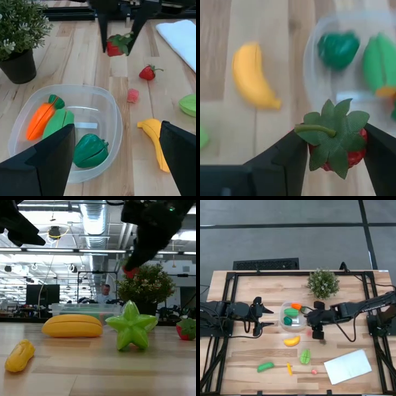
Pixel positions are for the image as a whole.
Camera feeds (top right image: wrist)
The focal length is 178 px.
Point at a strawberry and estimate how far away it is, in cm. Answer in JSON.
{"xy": [334, 142], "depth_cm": 8.6}
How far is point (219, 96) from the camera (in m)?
0.23
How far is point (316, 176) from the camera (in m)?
0.22
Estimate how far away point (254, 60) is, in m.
0.22
